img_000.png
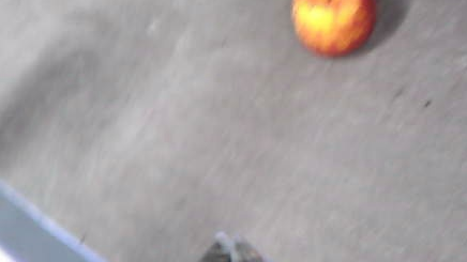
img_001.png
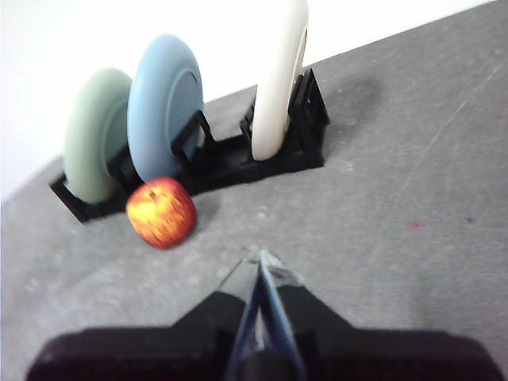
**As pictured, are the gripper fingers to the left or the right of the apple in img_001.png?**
right

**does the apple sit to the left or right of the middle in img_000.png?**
right

